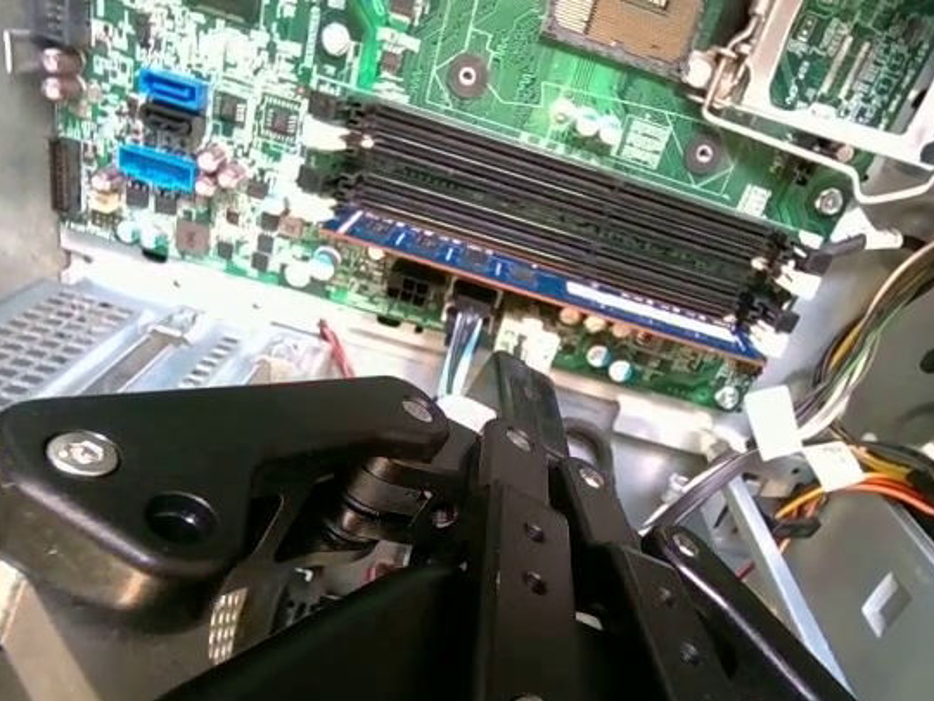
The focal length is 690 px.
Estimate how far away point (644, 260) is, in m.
0.221
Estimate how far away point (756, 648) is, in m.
0.103
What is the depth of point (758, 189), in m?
0.212
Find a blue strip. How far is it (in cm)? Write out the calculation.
Position in the image: (379, 232)
Edges: (335, 218), (753, 348)
Apparent size = sqrt((753 - 335)**2 + (348 - 218)**2) = 438 px
Real size ~ 13.1 cm
Distance from the camera = focal length * real size / apparent size = 690 * 13.1 / 438 = 20.6 cm
